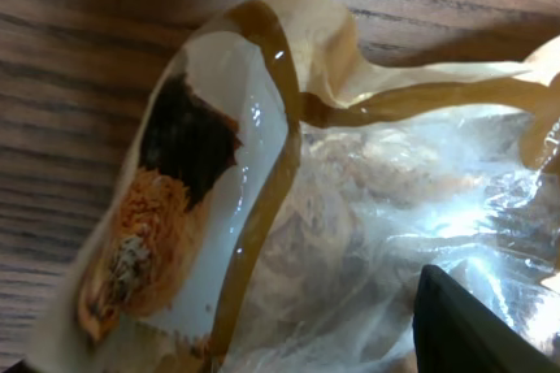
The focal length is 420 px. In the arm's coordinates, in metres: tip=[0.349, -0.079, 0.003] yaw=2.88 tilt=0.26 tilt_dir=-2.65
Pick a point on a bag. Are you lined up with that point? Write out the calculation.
Bag: at (299, 204)
Going straight down, the gripper lands at: (280, 281)
Gap right in the image ≈ 0.005 m
Gap up in the image ≈ 0.017 m
Image right, in the arm's axes = (cos(yaw), sin(yaw)) = (cos(2.88), sin(2.88)) = (-0.966, 0.259)
Image up, in the arm's axes = (-sin(yaw), cos(yaw)) = (-0.259, -0.966)
Move = gap right * image right + gap up * image up = 0.005 * (-0.966, 0.259) + 0.017 * (-0.259, -0.966) = (-0.009, -0.015) m
Target = tip + move = (0.349, -0.079) + (-0.009, -0.015) = (0.340, -0.094) m
Distance to move = sqrt((-0.009)^2 + (-0.015)^2) = 0.017 m
Lined up (within 0.02 m)? 0.017 < 0.02, so yes
